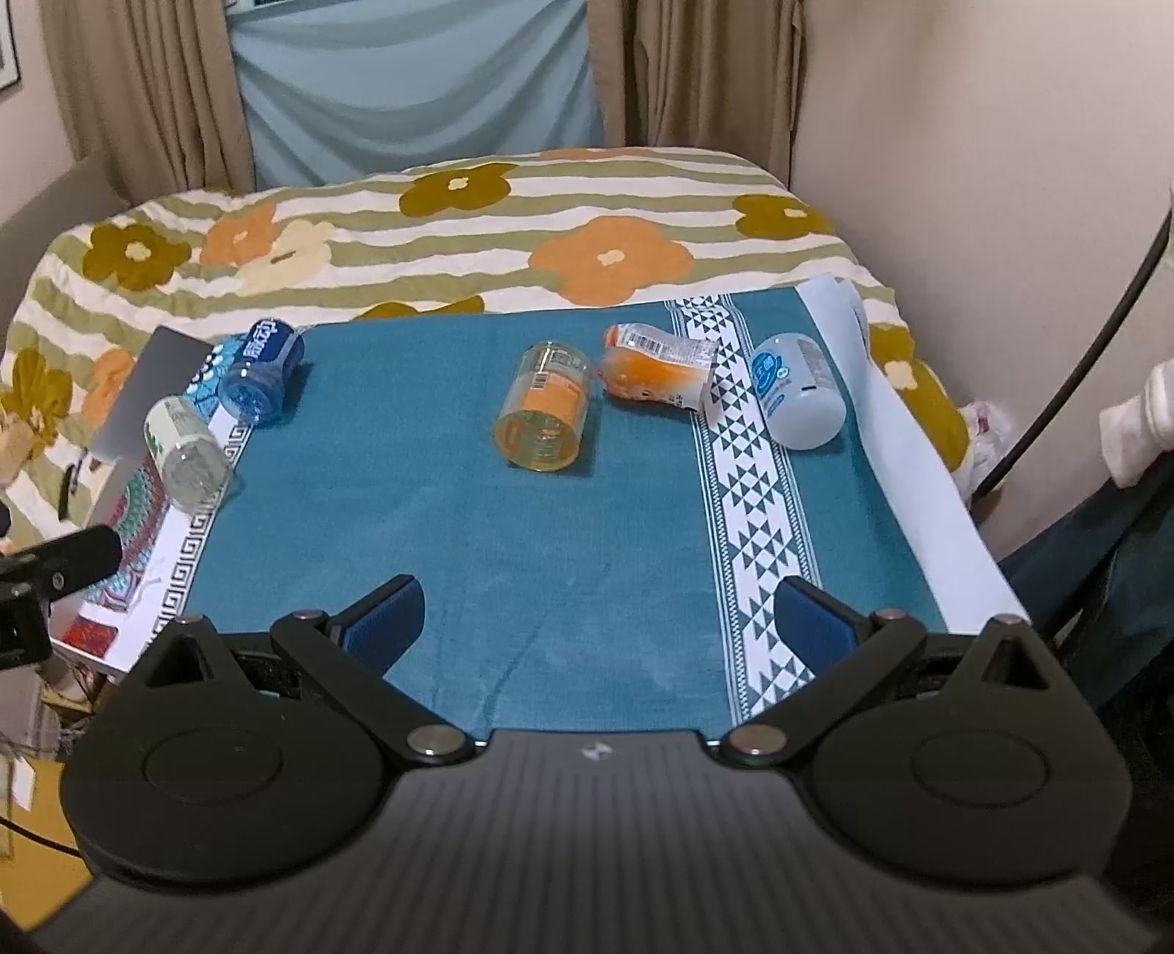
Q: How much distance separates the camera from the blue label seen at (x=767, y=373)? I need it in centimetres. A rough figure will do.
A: It's 40 cm away.
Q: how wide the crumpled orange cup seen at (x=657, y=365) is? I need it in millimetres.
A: 56 mm
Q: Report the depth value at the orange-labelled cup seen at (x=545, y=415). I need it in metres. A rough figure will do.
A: The camera is 0.36 m from the orange-labelled cup seen at (x=545, y=415).
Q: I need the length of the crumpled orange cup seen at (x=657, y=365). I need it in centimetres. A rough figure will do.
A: close to 8 cm
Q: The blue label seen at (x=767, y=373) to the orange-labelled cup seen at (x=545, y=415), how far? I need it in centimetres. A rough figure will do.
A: They're about 17 cm apart.
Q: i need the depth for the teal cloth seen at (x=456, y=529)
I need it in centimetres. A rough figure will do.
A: About 37 cm.
